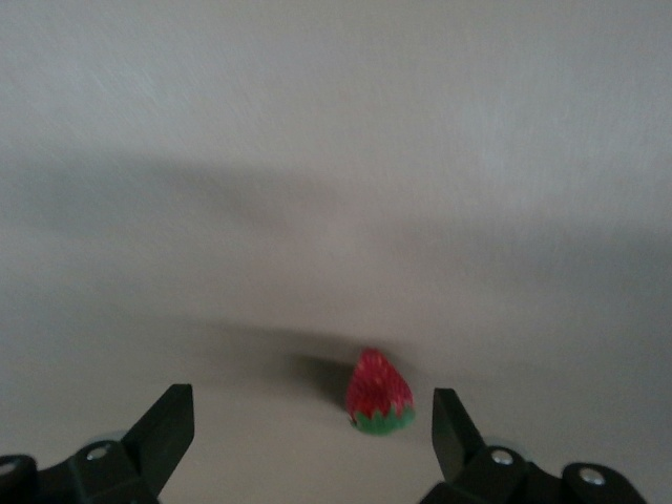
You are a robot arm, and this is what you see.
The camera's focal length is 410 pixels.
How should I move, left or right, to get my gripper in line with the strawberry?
Right.
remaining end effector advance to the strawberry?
1.5 cm.
